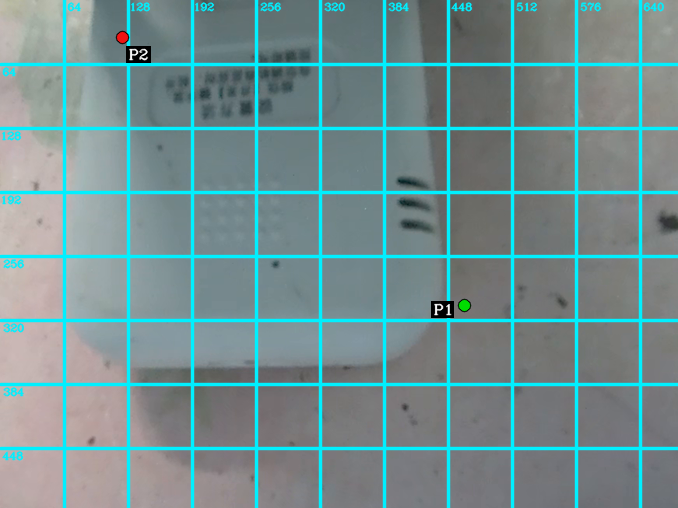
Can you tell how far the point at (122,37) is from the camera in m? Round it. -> Around 0.08 m.
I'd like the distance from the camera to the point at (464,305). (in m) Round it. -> About 0.08 m.
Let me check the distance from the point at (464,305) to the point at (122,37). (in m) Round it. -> They're about 0.06 m apart.
